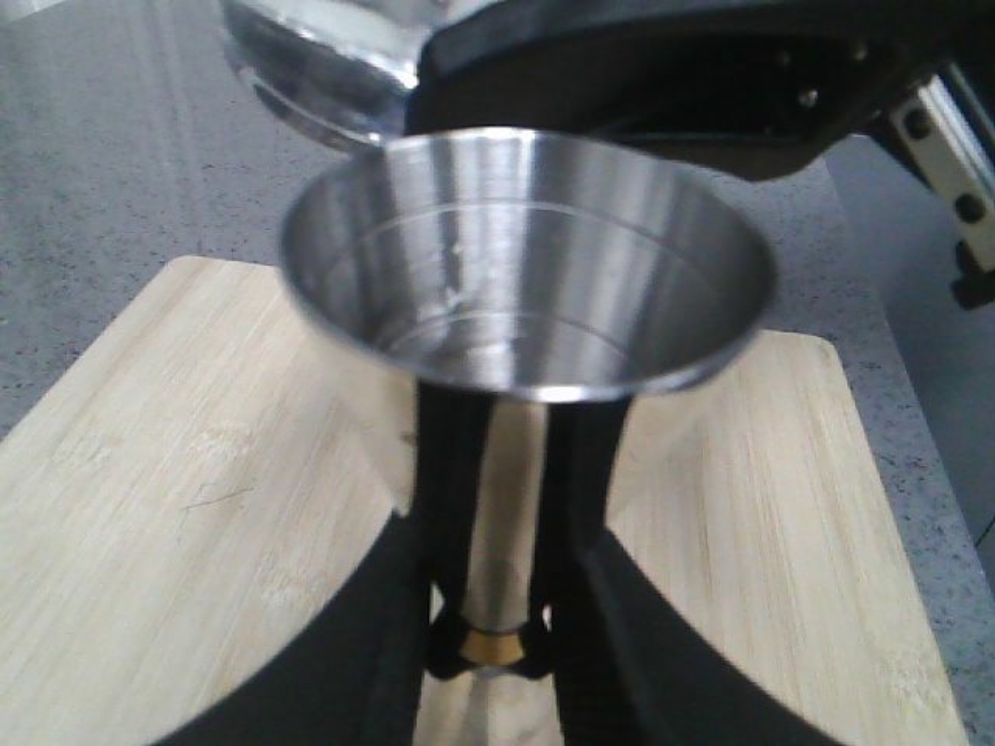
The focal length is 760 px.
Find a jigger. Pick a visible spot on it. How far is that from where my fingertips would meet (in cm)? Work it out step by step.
Where the fingertips would meet: pixel (496, 559), depth ≈ 11.6 cm
Jigger: pixel (506, 286), depth ≈ 9.6 cm
Forward = object depth − fingertip depth = 9.6 − 11.6 = -2.0 cm
Right of the fingertips ≈ 0.1 cm
Down from the fingertips ≈ -4.0 cm
Total distance = √(forward² + right² + down²) = √((-2.0)² + 0.1² + (-4.0)²) = 4.5 cm
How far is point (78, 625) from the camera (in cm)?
19.3
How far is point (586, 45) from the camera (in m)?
0.091
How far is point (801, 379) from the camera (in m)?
0.288
